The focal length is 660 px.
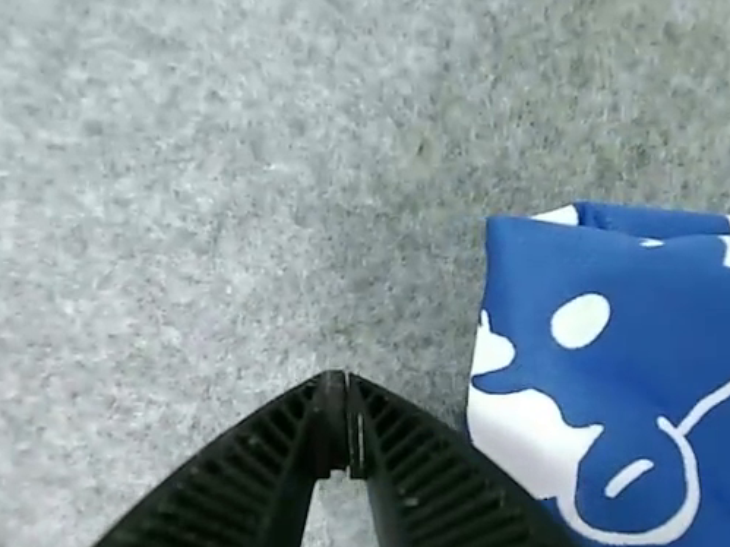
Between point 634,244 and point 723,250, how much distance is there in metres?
0.01

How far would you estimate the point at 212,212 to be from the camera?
0.441ft

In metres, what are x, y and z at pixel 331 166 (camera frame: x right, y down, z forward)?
(-0.007, -0.022, 0.134)

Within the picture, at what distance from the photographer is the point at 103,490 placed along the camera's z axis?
140 millimetres

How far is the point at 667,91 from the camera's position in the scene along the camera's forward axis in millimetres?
135

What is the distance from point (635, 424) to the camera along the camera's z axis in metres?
0.12

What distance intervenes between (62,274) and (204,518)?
0.07 metres

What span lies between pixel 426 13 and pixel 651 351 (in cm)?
7.7

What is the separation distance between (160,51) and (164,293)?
0.156 feet

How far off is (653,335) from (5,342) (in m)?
0.13

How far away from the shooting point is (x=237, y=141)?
133 millimetres

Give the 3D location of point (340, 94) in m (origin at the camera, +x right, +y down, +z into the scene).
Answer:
(-0.005, -0.036, 0.132)

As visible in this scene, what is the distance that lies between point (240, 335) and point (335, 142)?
44mm

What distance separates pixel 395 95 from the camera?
0.436 feet

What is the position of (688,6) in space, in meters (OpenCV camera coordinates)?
(0.064, -0.053, 0.133)

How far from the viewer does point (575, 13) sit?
0.13 meters

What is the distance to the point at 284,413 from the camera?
0.372 feet

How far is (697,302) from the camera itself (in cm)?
11.7
